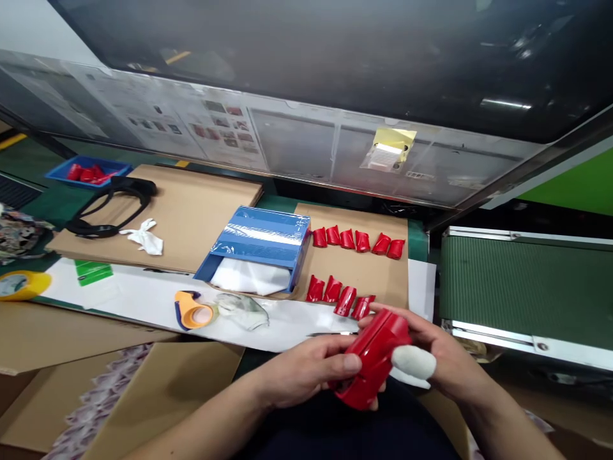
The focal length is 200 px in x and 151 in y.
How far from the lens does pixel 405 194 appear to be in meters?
0.64

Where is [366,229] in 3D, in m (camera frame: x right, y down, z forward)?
(0.243, -0.003, 0.788)

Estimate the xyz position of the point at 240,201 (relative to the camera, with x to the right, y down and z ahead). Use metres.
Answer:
(-0.241, -0.141, 0.784)

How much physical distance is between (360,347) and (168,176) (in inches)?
39.33

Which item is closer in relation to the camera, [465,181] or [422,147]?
[422,147]

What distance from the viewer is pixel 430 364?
7.31 inches

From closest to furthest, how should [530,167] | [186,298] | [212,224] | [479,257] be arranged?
[530,167] → [479,257] → [186,298] → [212,224]

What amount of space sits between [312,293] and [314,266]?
0.382 ft

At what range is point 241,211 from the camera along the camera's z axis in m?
0.67

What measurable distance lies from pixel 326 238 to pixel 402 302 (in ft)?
1.28

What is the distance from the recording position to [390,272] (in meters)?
0.71

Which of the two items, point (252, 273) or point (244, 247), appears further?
point (252, 273)

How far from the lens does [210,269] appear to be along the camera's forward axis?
627 millimetres

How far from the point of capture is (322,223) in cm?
81.0

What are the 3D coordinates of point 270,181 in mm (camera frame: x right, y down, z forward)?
(-224, -403, 1308)

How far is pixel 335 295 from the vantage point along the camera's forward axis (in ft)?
2.18

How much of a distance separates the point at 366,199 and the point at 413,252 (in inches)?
32.56

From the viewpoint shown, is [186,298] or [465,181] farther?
[186,298]

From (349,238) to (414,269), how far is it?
29.0cm

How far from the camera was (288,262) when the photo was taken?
1.904 ft

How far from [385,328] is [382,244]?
0.56m

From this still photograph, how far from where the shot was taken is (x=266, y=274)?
685mm

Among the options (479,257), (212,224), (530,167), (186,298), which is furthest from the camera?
(212,224)
